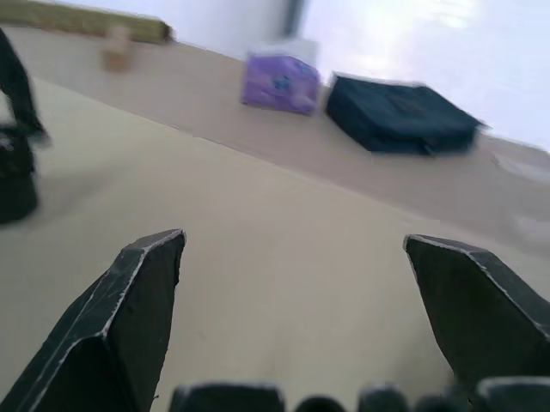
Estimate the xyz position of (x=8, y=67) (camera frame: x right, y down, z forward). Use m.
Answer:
(-0.174, -0.087, 0.213)

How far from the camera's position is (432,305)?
88mm

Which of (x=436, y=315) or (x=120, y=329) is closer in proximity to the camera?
(x=120, y=329)

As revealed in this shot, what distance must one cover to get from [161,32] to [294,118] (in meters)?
0.434

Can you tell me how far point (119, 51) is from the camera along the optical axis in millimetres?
543

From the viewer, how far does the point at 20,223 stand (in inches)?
9.80

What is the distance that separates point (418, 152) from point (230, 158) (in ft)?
0.949

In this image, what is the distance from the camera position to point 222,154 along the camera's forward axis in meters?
0.391

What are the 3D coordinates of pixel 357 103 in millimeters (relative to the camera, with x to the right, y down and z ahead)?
(113, -146, 492)

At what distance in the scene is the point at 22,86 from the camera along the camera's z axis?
22.4 cm

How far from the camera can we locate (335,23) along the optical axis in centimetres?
87.2

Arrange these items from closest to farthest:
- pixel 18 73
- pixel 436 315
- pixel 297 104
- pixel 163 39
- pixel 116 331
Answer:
pixel 116 331 < pixel 436 315 < pixel 18 73 < pixel 297 104 < pixel 163 39

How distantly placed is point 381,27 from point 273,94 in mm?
492

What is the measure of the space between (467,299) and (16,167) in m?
0.276

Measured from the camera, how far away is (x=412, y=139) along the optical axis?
48.7cm

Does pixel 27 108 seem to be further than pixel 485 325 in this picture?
Yes

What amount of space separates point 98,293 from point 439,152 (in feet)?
1.795

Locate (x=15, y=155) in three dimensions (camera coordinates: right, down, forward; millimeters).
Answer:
(-181, -33, 228)

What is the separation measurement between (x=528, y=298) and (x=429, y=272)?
28 mm

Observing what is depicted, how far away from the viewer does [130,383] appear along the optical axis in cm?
6.2

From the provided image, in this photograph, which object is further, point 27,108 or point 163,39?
point 163,39

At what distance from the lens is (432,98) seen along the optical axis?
57.6cm

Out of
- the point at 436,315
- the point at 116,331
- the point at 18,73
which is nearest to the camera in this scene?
the point at 116,331
